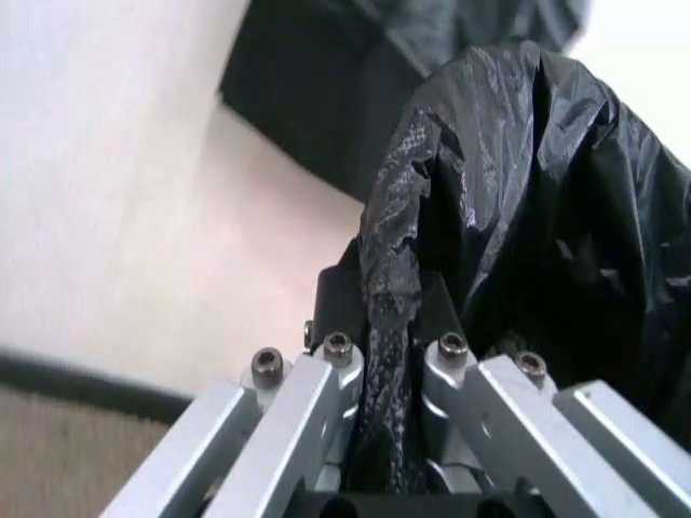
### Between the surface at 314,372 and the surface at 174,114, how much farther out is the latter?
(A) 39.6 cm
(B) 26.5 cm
B

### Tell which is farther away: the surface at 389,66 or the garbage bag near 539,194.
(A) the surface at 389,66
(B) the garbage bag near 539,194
A

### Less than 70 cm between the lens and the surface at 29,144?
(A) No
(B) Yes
B

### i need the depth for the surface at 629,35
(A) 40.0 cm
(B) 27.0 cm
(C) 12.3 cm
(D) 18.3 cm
A

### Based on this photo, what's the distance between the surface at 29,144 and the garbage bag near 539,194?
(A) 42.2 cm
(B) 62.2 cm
A

